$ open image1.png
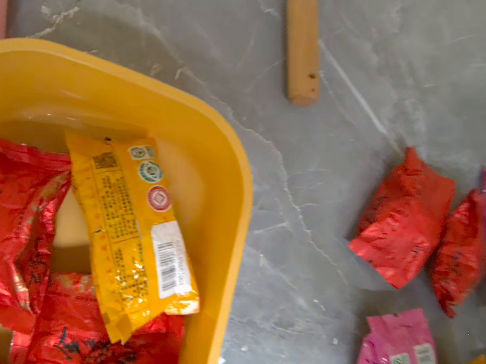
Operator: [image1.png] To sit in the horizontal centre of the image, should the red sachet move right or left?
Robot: left
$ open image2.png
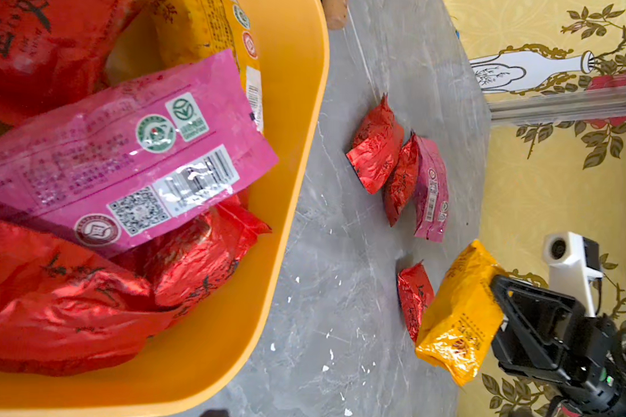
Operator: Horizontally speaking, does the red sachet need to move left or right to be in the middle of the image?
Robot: right
